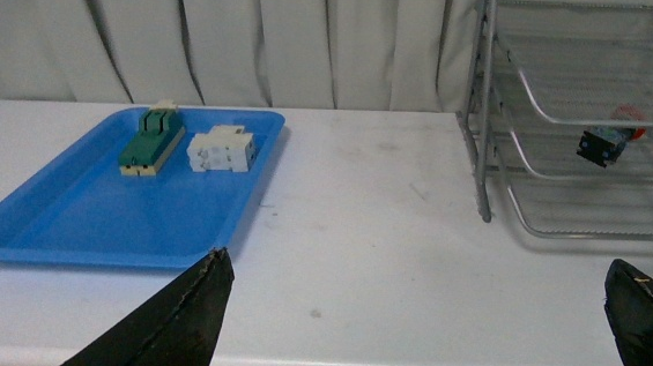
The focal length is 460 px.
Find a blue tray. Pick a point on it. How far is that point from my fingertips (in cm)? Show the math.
Where the fingertips would meet: at (409, 255), depth ≈ 10.2 cm
Blue tray: at (69, 222), depth ≈ 51.6 cm
Ahead = object depth - fingertip depth = 51.6 - 10.2 = 41.4 cm
Right of the fingertips ≈ -34.7 cm
Down from the fingertips ≈ 5.1 cm
Straight-line distance = √(ahead² + right² + down²) = √(41.4² + (-34.7)² + 5.1²) = 54.3 cm
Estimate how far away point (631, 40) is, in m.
0.679
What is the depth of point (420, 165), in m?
0.628
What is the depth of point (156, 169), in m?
0.590
